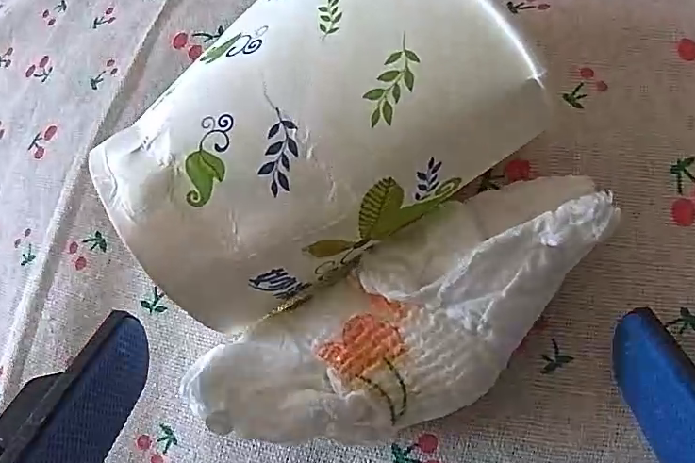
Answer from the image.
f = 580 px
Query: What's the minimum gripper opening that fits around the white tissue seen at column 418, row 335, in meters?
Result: around 0.034 meters
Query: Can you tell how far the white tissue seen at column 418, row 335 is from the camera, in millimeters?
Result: around 100 millimeters
